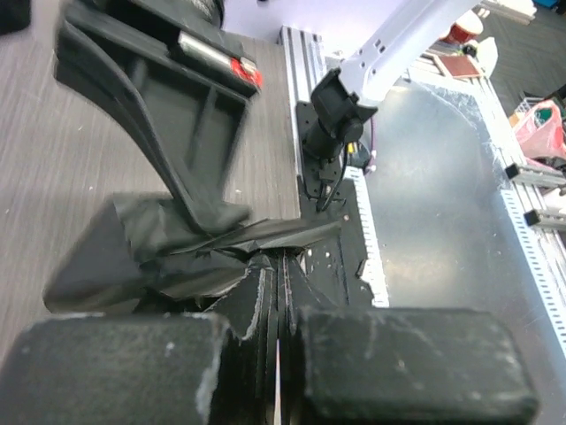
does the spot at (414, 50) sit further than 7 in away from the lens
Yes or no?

Yes

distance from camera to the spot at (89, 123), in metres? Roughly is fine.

About 0.48 m

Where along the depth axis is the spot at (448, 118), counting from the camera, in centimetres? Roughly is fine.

About 78 cm

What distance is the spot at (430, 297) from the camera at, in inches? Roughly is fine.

About 21 in

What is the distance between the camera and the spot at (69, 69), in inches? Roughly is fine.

About 7 in

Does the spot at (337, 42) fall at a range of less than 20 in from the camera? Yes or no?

No

